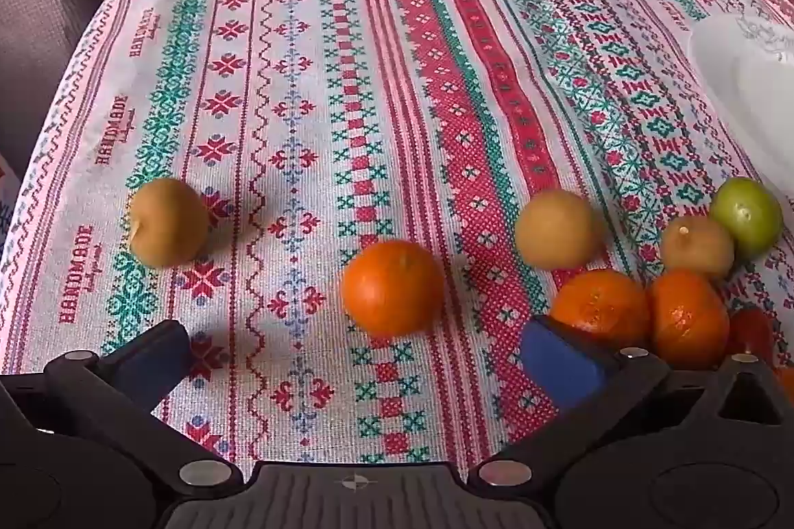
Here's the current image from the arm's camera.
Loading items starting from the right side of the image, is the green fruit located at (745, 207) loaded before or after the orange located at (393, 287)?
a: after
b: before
b
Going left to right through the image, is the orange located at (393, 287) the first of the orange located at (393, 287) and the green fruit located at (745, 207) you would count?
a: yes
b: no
a
